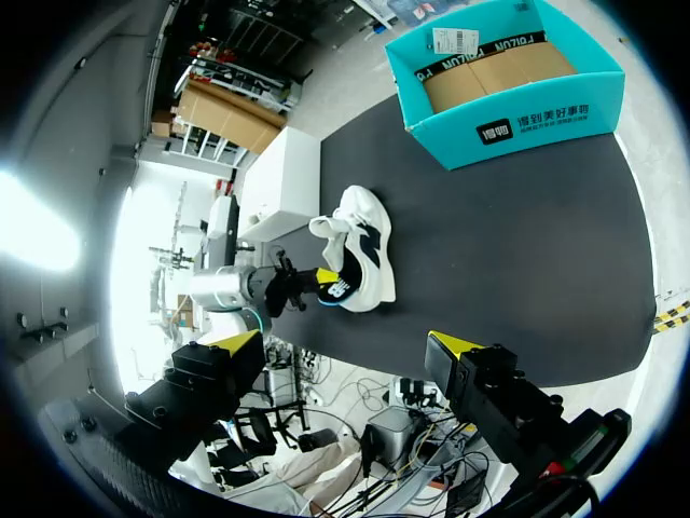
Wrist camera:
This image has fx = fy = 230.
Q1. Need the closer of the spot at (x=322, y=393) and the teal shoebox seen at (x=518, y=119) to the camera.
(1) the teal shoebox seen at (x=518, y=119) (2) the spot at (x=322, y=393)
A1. 1

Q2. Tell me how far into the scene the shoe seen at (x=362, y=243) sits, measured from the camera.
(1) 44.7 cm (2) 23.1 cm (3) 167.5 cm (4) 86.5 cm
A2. 1

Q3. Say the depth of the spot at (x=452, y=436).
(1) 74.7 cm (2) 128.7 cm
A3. 1

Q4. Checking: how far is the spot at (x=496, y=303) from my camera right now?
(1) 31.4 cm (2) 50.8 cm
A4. 1

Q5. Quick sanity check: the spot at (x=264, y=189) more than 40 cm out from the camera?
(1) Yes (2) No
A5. 1

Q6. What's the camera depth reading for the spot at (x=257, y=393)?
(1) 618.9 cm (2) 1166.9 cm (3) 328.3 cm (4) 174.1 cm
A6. 4

